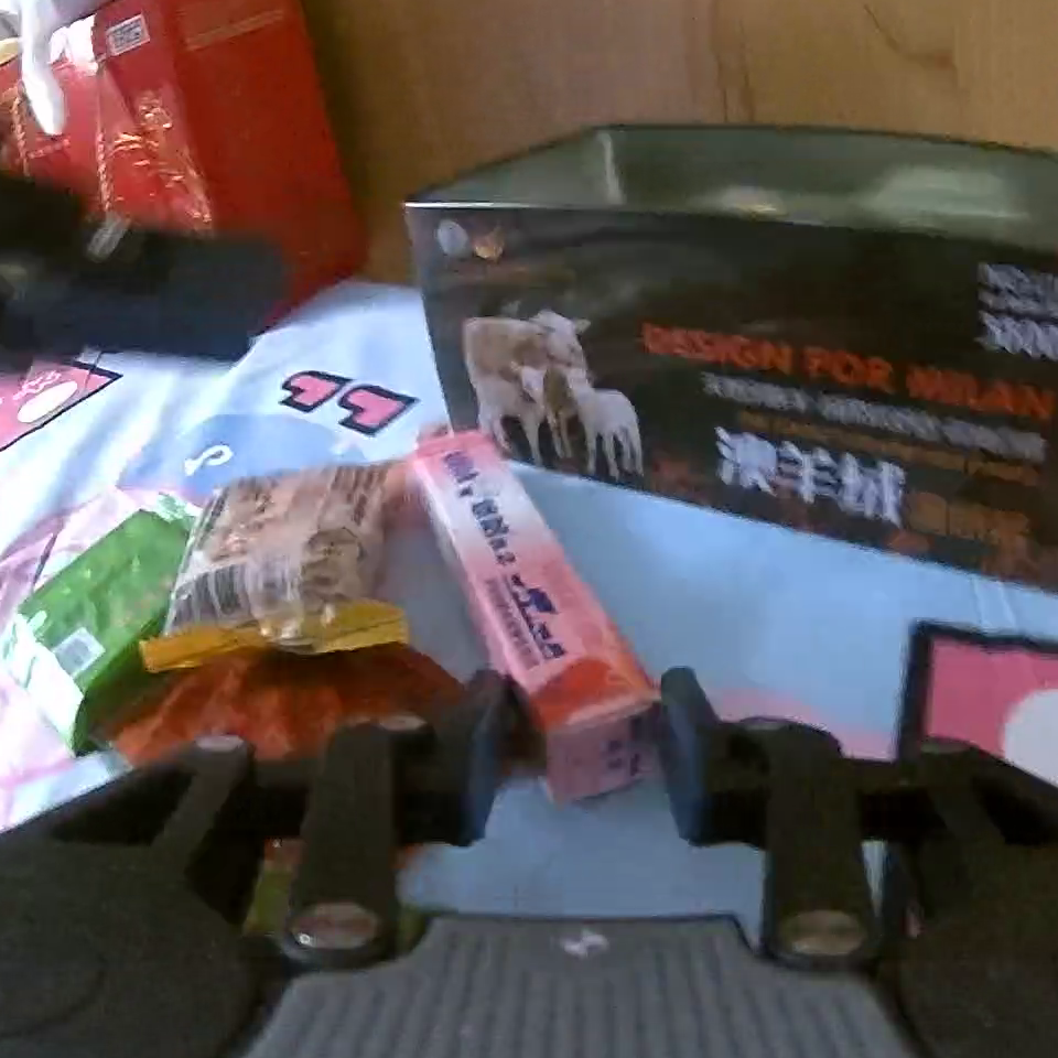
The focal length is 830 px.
**An arrow drawn on the photo from the green packet near x=69, y=641 to the long pink snack packet near x=547, y=632 points which way horizontally, left or right? Answer in JSON.**
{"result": "right"}

**For a person facing the camera, which one is on their right, the long pink snack packet near x=547, y=632 or the green packet near x=69, y=641? Answer in JSON.**
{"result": "the green packet"}

**To slide the red gift box near x=198, y=123 away from the centre of the photo, which side of it should you push on, left or right? Answer in JSON.**
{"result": "right"}

**Was the camera aimed too far right to have the red gift box near x=198, y=123 centred? Answer in JSON.**
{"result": "yes"}

